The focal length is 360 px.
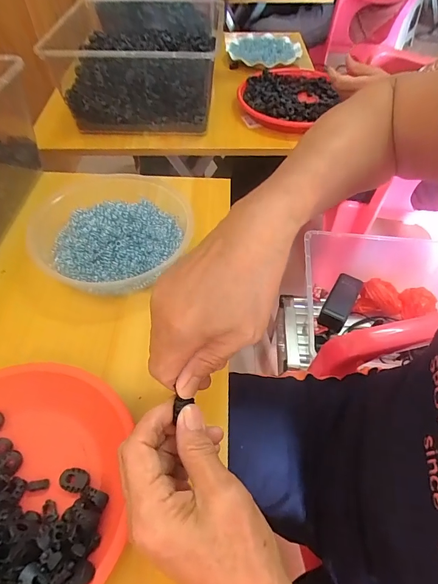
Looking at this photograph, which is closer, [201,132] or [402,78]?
[402,78]

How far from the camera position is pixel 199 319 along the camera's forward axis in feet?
0.70

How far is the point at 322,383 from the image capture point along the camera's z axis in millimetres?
459

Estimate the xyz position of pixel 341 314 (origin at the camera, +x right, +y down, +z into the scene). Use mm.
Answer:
(249, 45, 727)

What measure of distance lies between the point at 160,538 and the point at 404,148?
1.063 feet

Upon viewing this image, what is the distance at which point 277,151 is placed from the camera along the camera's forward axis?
66.8cm

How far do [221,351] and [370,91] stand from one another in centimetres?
25.9

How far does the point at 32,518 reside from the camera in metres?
0.27

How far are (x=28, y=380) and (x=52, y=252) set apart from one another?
16.9 cm

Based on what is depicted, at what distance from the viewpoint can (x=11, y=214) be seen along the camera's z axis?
1.506 feet

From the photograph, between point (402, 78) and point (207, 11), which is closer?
point (402, 78)

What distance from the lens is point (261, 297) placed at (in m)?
0.22

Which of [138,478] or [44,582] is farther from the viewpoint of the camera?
[44,582]

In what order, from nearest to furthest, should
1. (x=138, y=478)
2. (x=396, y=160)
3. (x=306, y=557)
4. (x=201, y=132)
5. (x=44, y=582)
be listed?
(x=138, y=478)
(x=44, y=582)
(x=396, y=160)
(x=306, y=557)
(x=201, y=132)

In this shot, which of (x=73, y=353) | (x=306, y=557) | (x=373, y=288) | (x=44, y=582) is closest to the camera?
(x=44, y=582)

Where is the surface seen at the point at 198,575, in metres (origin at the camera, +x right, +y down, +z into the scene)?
(-0.011, 0.145, 0.184)

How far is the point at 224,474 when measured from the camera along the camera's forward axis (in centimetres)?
20.9

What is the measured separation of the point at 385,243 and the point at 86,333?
61.7 cm

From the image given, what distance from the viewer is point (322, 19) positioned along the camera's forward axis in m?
1.40

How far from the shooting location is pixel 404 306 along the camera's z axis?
2.424ft

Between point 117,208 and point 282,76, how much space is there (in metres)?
0.57

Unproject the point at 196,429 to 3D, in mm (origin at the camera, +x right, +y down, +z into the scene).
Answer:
(-15, 90, 235)

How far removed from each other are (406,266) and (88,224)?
0.66 metres
